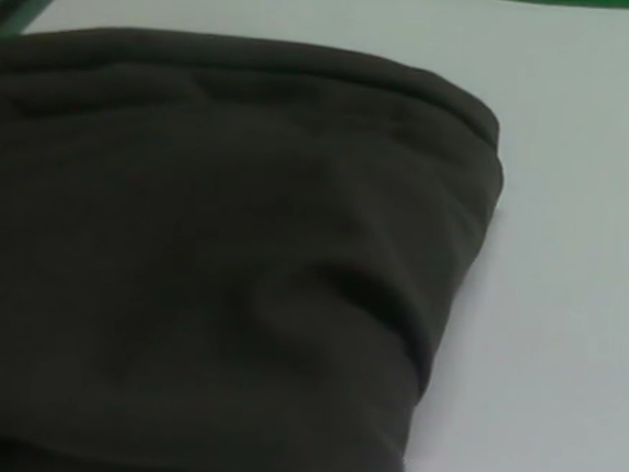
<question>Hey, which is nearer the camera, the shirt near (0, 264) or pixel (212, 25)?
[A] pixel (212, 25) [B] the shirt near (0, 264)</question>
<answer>[B] the shirt near (0, 264)</answer>
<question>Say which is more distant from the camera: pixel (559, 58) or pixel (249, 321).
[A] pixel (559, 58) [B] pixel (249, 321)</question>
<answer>[A] pixel (559, 58)</answer>
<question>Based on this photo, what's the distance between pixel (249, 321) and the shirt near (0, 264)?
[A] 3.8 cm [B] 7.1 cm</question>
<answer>[B] 7.1 cm</answer>
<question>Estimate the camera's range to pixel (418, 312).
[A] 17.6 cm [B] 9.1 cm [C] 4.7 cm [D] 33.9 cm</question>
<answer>[D] 33.9 cm</answer>
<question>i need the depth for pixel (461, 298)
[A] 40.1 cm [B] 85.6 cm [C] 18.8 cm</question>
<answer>[A] 40.1 cm</answer>
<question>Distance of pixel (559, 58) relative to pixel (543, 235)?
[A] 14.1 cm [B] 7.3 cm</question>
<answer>[A] 14.1 cm</answer>
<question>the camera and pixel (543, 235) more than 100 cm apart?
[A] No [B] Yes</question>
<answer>[A] No</answer>
